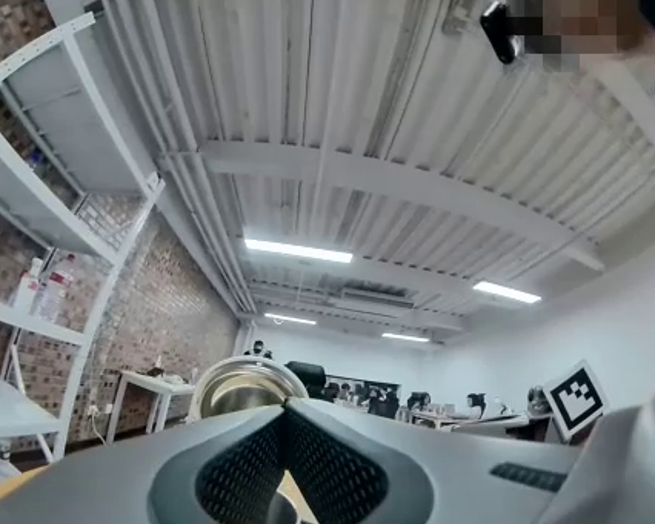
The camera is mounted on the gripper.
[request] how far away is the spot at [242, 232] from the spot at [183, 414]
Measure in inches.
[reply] 118.8 in.
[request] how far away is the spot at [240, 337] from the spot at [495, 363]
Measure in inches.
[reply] 203.9 in.
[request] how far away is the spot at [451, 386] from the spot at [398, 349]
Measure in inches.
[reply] 54.0 in.
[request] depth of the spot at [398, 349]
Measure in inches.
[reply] 186.4 in.
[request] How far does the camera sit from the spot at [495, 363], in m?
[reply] 3.734 m.
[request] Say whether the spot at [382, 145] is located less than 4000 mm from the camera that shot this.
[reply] Yes.
